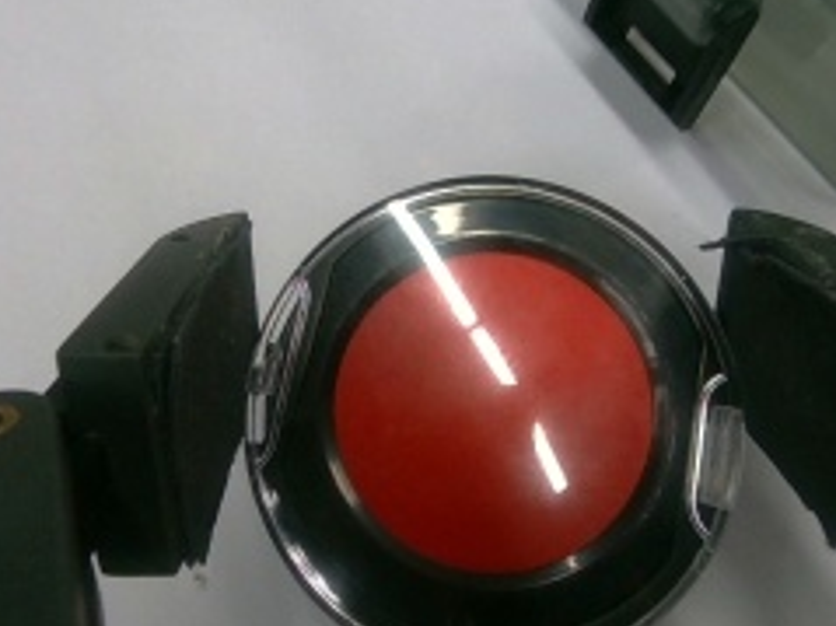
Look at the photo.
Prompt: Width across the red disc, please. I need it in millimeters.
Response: About 35 millimeters

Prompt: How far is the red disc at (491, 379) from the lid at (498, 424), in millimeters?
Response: About 5 millimeters

